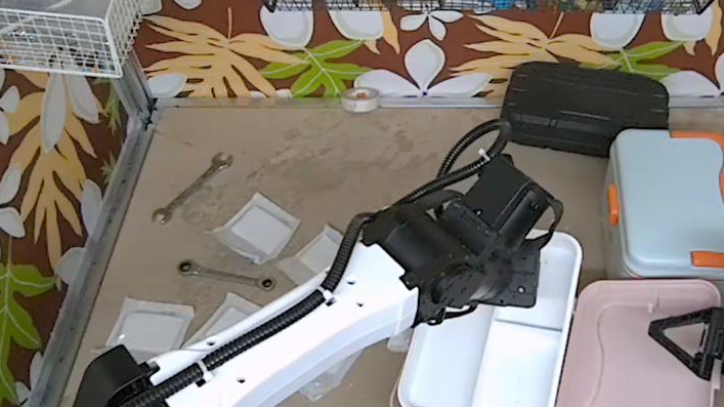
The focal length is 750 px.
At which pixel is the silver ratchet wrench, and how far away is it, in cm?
(188, 268), 103.1 cm
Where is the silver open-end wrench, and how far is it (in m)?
(218, 160), 1.156 m
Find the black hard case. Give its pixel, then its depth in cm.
(582, 107), 112.1 cm
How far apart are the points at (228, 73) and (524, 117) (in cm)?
49.5
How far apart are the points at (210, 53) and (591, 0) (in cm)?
61.9
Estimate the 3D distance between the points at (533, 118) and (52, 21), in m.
0.640
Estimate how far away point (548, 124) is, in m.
1.123
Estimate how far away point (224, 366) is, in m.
0.464
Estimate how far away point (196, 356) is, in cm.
46.7
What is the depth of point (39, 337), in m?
0.986
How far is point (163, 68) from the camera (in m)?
1.224
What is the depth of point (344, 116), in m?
1.222
